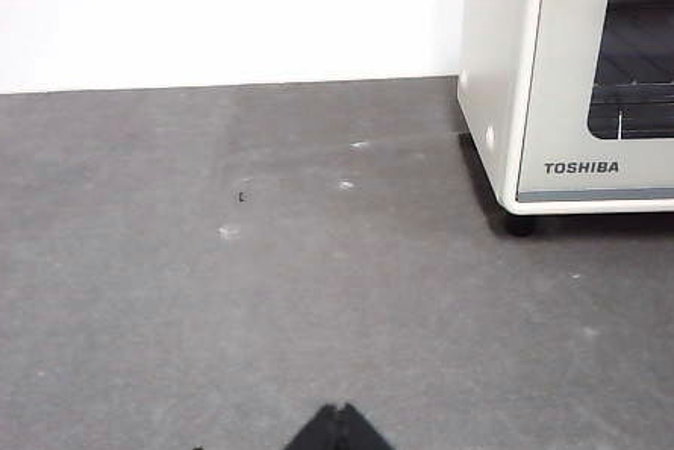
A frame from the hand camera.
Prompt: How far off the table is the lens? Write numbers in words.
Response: two hundred twelve millimetres

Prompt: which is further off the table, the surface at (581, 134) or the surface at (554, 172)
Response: the surface at (581, 134)

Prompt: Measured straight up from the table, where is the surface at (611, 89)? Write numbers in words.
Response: ninety-five millimetres

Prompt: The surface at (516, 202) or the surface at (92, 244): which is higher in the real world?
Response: the surface at (516, 202)

